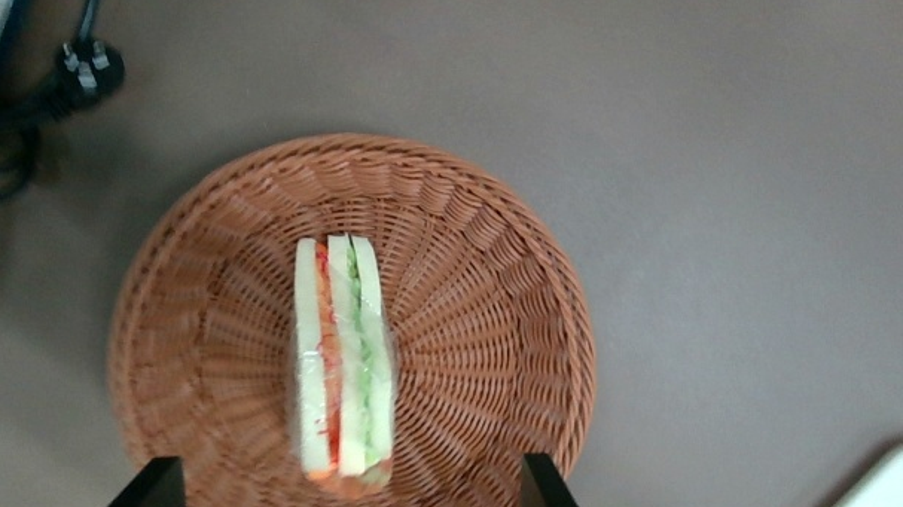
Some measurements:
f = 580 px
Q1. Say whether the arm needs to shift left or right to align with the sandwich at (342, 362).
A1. Left.

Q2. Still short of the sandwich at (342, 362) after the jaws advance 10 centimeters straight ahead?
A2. Yes.

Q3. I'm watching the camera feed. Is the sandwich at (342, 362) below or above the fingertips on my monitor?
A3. Above.

